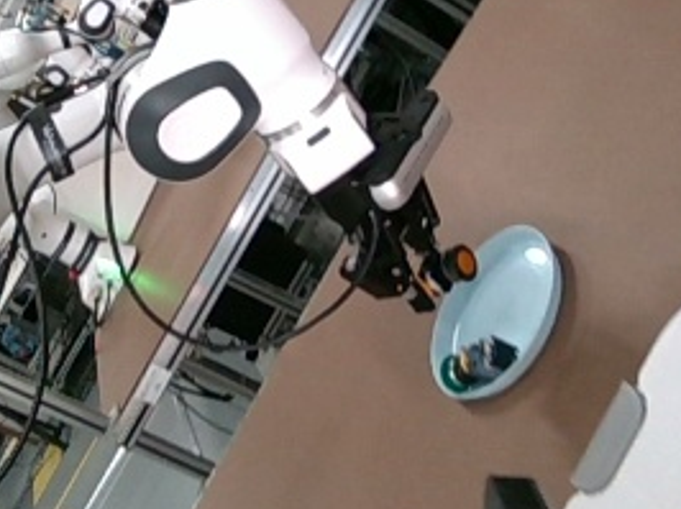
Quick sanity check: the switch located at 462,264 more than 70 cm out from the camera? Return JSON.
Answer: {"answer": true}
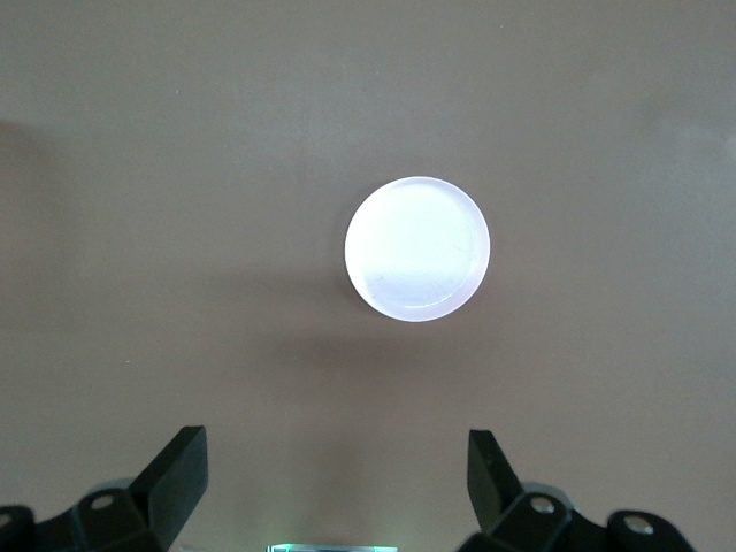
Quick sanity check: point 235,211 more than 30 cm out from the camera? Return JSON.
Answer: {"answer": true}
